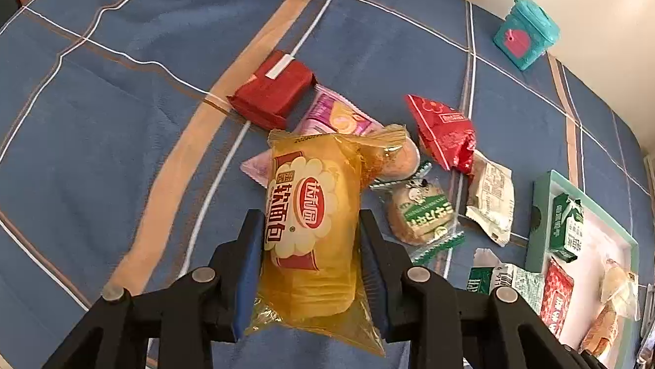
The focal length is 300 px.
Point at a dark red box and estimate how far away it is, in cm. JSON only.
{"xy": [272, 88], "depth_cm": 24.5}
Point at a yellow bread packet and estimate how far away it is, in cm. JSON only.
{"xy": [309, 226], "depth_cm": 10.8}
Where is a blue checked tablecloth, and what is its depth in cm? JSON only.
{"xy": [87, 108], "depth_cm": 22.9}
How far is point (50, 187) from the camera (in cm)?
18.8
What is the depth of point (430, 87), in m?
0.31
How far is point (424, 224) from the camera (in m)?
0.21
